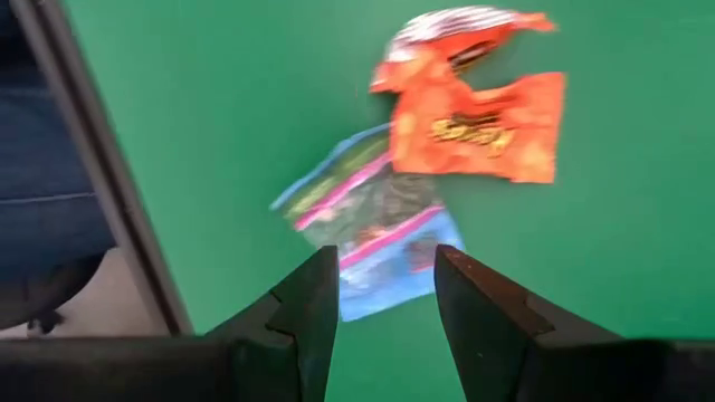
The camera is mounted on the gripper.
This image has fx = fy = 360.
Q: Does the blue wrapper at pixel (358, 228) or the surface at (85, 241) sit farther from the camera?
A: the surface at (85, 241)
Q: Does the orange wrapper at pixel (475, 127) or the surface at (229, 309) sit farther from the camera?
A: the surface at (229, 309)
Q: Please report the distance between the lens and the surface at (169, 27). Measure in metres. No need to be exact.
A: 0.17 m
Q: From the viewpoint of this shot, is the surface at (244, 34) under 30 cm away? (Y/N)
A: Y
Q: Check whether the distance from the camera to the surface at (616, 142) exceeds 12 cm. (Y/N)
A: Y
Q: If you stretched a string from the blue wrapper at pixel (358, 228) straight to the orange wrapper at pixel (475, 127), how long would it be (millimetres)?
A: 72 mm
